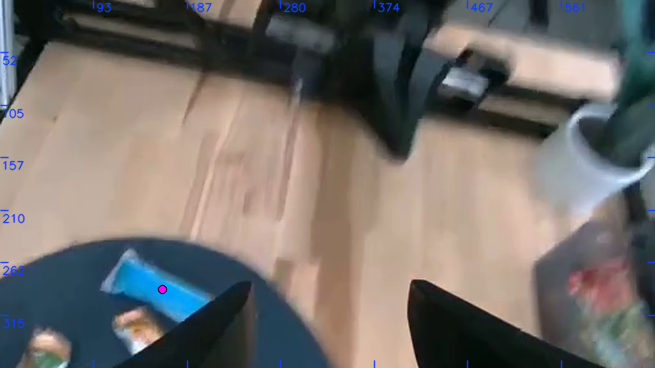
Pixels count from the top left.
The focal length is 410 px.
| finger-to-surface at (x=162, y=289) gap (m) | 0.291 |
